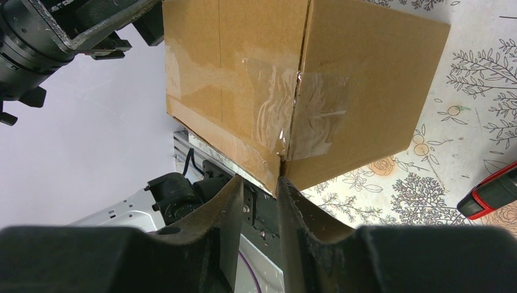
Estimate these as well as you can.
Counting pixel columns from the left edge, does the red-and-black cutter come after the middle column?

Yes.

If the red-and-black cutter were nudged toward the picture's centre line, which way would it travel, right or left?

Left.

